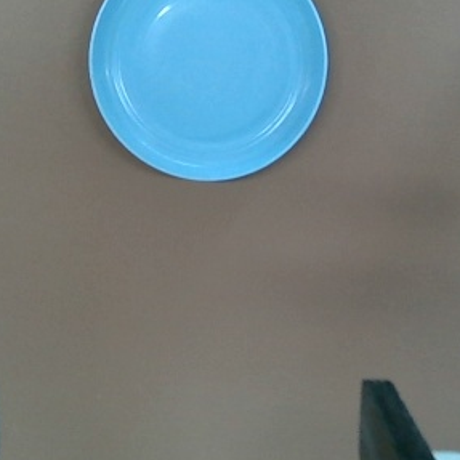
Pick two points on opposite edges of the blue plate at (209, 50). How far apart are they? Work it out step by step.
True size ~ 19.9 cm
Edges: (90, 60), (326, 60)
Apparent size = 326 - 90 = 236 px
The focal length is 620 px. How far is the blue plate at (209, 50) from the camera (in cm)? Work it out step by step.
Depth = focal length * true size / apparent size = 620 * 19.9 / 236 = 52.3 cm
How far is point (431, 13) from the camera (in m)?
0.53
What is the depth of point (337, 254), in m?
0.58
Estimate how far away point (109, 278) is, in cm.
58.0
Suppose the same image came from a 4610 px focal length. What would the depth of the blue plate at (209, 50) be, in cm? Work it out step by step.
Depth = focal length * true size / apparent size = 4610 * 19.9 / 236 = 388.7 cm
